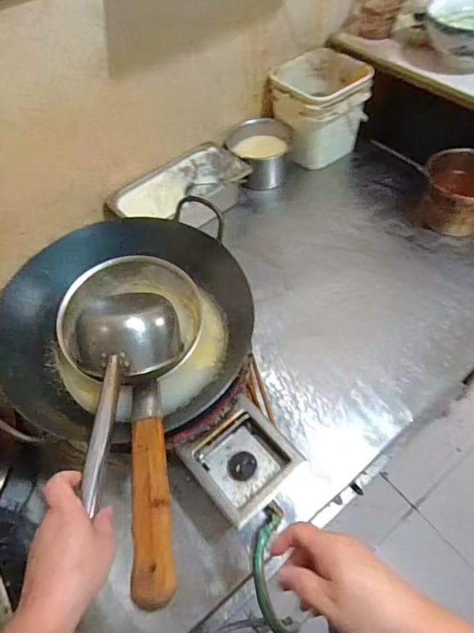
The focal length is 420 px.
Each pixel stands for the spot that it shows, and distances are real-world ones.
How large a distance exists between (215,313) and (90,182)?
49.6 centimetres

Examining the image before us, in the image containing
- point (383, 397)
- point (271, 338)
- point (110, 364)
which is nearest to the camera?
point (110, 364)

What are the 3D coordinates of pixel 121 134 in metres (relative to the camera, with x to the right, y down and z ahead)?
(-0.259, -0.408, 0.949)

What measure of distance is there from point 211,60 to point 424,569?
5.102 ft

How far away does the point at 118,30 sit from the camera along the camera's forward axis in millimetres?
804

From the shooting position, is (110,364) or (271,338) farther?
(271,338)

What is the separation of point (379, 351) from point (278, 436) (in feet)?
1.01

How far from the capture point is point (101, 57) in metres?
0.82

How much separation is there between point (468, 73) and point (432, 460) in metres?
1.15

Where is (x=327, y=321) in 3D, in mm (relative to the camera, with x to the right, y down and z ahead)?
(186, 10, 866)

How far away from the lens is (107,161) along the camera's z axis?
0.97 meters

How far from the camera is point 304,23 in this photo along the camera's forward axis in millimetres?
1060

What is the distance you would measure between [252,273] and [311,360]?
258 mm

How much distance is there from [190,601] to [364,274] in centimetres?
69.2

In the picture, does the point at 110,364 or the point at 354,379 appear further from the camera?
the point at 354,379

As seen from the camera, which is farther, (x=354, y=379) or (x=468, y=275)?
(x=468, y=275)

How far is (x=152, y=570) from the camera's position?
1.172 ft

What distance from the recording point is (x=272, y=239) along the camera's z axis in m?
1.02

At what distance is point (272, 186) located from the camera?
1.12 meters

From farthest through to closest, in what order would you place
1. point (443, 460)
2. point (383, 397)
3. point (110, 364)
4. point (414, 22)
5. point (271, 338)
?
1. point (443, 460)
2. point (414, 22)
3. point (271, 338)
4. point (383, 397)
5. point (110, 364)

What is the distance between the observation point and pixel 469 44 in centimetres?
89.6

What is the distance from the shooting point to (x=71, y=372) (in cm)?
68.8

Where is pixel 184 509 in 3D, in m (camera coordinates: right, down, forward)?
(-0.084, 0.308, 0.674)
